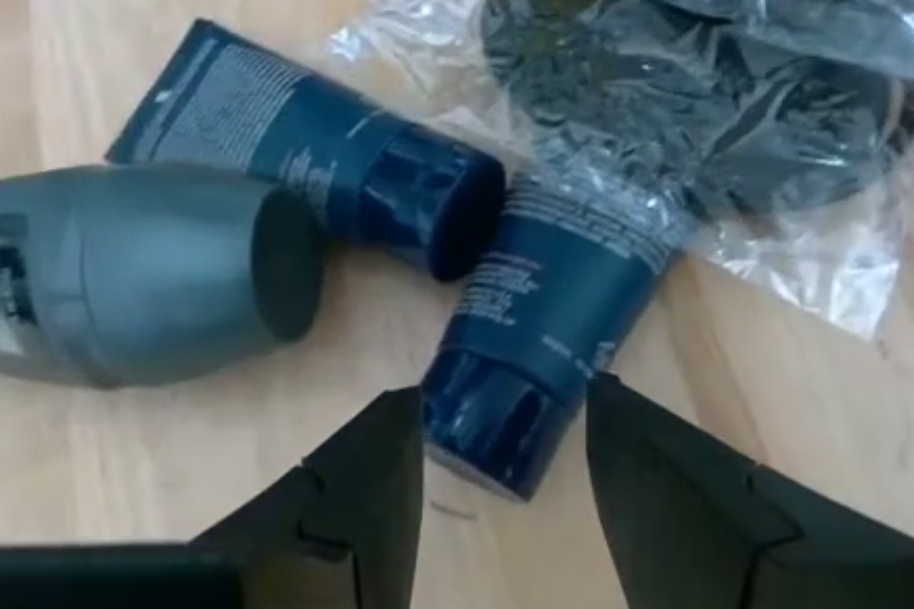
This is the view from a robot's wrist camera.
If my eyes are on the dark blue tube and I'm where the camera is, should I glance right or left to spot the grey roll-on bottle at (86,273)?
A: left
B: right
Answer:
A
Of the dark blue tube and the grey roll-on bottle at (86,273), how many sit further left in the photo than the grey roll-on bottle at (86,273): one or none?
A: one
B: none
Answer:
B
